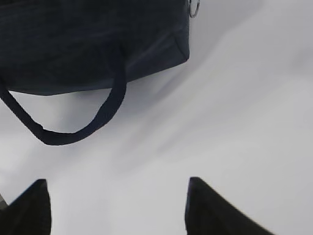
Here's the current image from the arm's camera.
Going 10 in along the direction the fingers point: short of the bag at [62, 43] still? No
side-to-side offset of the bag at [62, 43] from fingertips Best guess: 42 mm to the left.
